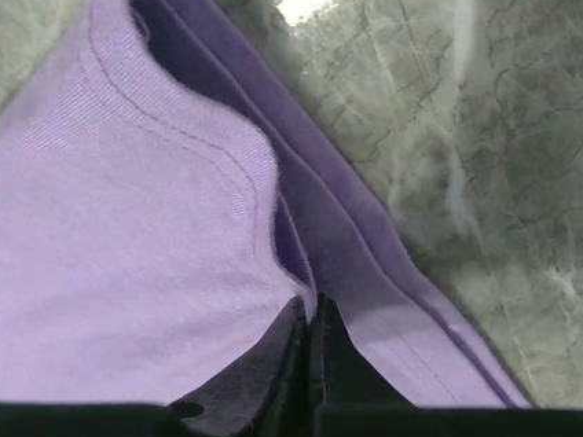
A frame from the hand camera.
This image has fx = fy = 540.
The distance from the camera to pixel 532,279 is 13 centimetres.
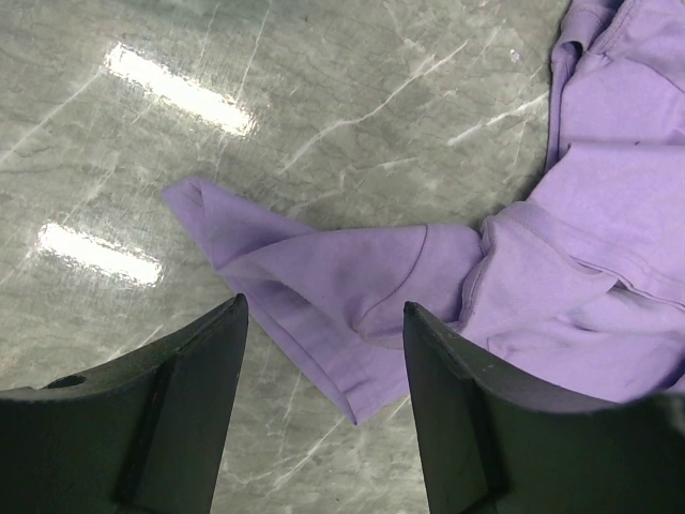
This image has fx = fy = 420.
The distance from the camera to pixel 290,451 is 27 centimetres.
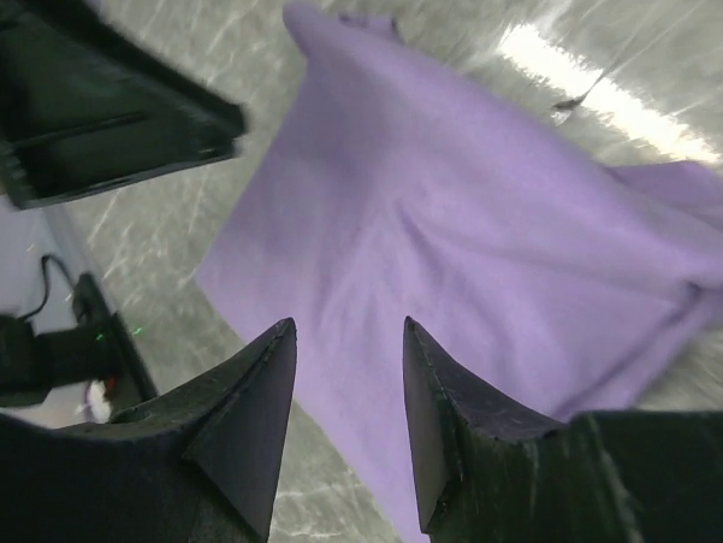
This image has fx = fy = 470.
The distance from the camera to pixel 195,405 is 8 centimetres.
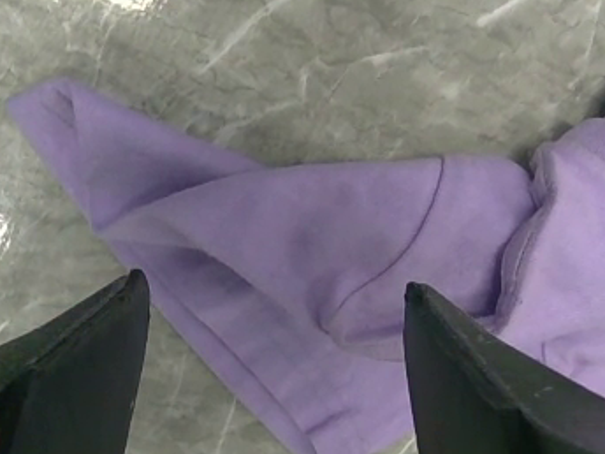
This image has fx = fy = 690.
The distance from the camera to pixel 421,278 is 23 centimetres.
